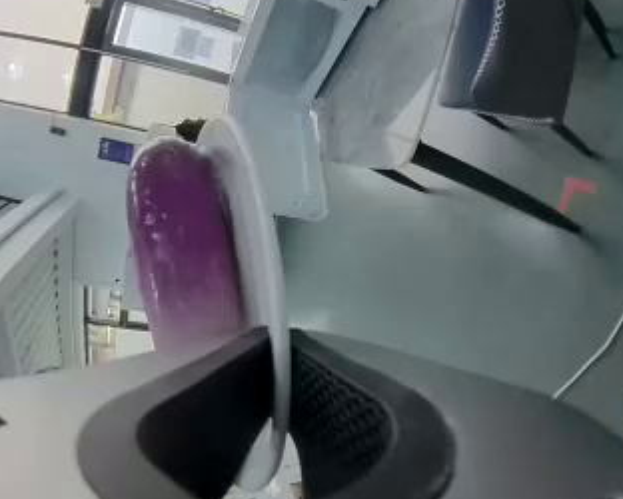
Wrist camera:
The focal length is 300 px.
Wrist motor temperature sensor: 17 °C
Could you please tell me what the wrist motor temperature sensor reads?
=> The wrist motor temperature sensor reads 17 °C.
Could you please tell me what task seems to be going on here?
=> The gripper seems to be holding and moving a plate with a purple, eggplant-like item on it.
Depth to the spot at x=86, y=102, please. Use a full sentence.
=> Seen from the camera, the spot at x=86, y=102 lies at a depth of 291 cm.
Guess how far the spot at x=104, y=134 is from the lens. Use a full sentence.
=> Seen from the camera, the spot at x=104, y=134 lies at a depth of 305 cm.
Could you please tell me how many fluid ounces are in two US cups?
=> There are 16 US fluid ounces in two US cups.
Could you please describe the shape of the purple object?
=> It is elongated with a smooth, rounded end.
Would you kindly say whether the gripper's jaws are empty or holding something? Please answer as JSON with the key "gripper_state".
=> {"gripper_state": "holding something"}
